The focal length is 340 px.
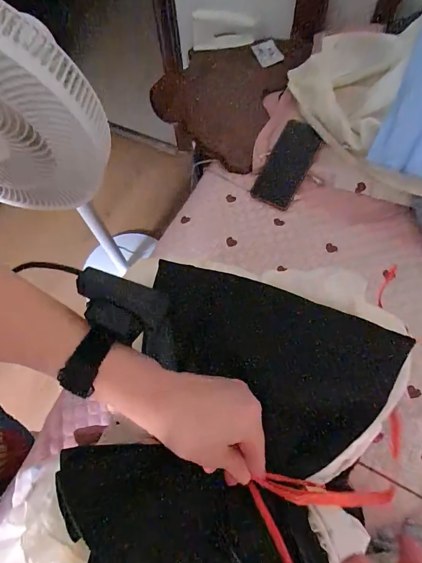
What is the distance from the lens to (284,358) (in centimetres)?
32.9

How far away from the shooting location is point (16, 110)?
16.39 inches

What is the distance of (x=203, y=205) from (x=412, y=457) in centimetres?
51.3

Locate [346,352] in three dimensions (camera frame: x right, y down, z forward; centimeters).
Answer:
(12.7, 6.7, 31.7)

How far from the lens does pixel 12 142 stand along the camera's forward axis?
47.7 cm

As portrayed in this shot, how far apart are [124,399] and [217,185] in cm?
49.6

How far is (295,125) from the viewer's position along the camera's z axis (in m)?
0.65

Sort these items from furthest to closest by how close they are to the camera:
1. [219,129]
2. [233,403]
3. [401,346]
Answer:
1. [219,129]
2. [401,346]
3. [233,403]

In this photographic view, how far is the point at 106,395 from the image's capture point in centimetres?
24.0

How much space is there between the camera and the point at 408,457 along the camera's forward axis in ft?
1.51

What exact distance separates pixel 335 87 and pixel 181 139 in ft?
1.12

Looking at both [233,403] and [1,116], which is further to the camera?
[1,116]

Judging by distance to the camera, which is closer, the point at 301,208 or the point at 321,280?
the point at 321,280

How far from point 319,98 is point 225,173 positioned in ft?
0.71

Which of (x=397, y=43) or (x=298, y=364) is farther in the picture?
(x=397, y=43)

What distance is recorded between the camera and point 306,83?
62.9 centimetres

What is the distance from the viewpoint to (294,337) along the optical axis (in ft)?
1.08

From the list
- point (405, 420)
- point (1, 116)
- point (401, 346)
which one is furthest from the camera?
point (405, 420)

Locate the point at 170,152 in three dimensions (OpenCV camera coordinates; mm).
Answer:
(-101, -322, 842)

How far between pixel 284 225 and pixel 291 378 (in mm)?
350

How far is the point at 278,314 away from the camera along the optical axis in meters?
0.34

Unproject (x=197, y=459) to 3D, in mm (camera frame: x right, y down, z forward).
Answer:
(-10, 135, 255)

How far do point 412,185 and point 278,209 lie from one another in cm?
23.2
